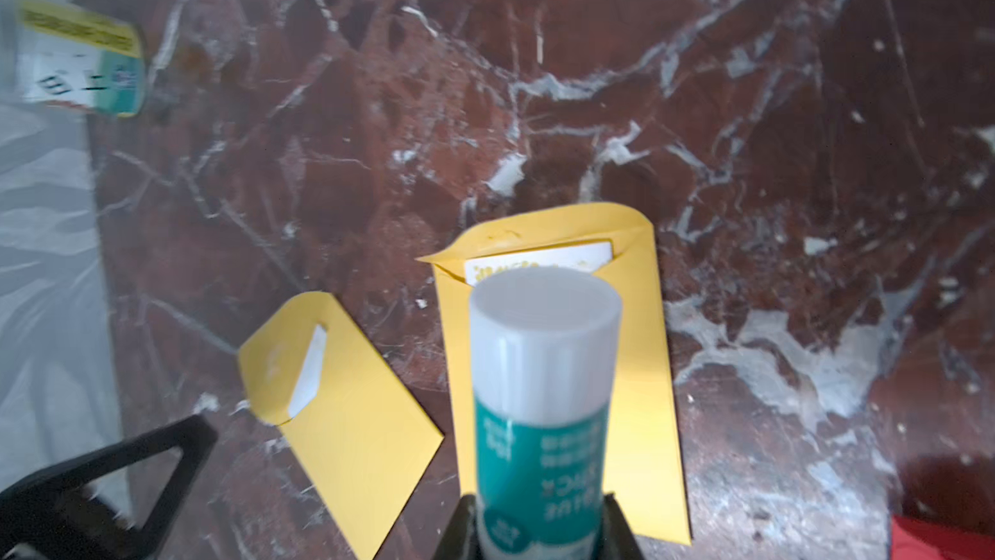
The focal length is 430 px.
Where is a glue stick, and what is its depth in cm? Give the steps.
Position in the image: (532, 521)
Opposite edges: (477, 457), (603, 457)
Size in the image = 603 - 477 = 126 px
Physical size ≈ 1.8 cm
Distance = focal length · physical size / size in the image = 430 · 1.8 / 126 = 6.1 cm
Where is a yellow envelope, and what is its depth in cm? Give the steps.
Position in the image: (362, 435)
Opposite edges: (272, 316), (404, 504)
Size in the image = √((404 - 272)² + (504 - 316)²) = 230 px
Physical size ≈ 12.8 cm
Distance = focal length · physical size / size in the image = 430 · 12.8 / 230 = 23.9 cm
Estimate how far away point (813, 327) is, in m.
0.136
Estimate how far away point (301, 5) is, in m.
0.264
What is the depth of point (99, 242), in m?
0.477
